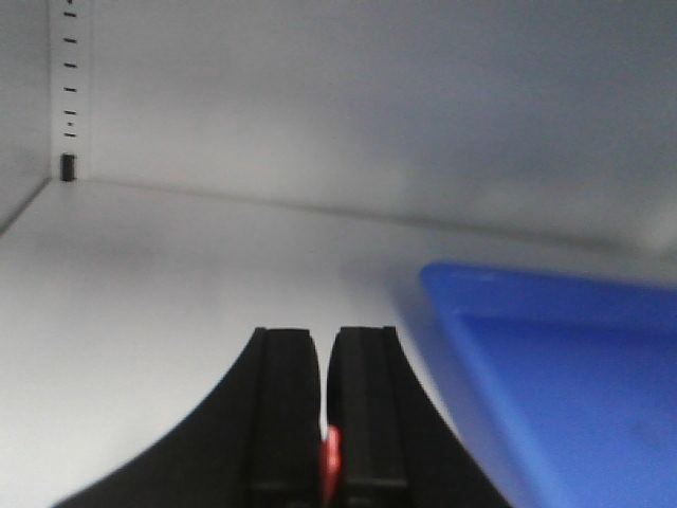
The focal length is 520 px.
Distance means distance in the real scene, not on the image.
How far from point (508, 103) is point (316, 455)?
0.50m

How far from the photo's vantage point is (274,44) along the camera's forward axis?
1.491 feet

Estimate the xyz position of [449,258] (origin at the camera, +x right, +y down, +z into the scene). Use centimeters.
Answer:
(11.7, 2.7, 49.4)

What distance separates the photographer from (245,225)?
0.47 m

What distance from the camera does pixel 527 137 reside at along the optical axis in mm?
532

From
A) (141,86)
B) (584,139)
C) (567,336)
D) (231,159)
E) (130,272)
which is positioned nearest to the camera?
(130,272)

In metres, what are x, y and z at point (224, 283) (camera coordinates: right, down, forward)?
(-0.073, 0.038, 0.378)

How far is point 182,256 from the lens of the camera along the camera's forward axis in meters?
0.40

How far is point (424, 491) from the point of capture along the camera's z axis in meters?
0.07

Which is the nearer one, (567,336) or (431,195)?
(567,336)

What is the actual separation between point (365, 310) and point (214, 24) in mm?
268

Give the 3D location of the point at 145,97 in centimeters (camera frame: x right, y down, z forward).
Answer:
(-15.7, -11.6, 45.9)

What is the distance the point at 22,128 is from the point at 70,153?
72 millimetres

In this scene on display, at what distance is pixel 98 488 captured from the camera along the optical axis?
62mm

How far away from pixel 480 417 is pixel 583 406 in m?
0.08

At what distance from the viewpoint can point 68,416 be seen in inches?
9.85

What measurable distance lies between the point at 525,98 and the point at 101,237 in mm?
405

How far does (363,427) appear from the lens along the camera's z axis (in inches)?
3.14

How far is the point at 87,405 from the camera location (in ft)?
0.85

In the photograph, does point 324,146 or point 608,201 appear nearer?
point 324,146

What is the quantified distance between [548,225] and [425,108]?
0.21m

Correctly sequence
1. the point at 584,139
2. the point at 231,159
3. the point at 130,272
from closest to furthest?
the point at 130,272 < the point at 231,159 < the point at 584,139
